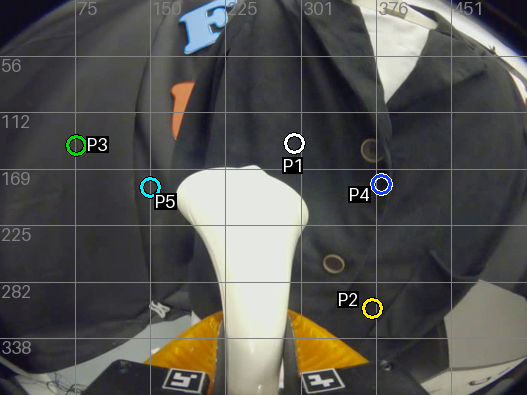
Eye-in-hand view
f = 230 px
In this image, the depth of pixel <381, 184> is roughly 6.9 in.
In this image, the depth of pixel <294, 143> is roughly 7.8 in.
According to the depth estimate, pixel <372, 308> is 7.5 in from the camera.
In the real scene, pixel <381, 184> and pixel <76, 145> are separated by 31.8 in, point to point.
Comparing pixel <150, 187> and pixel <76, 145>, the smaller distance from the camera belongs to pixel <76, 145>.
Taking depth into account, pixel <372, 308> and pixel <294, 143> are 8.2 in apart.
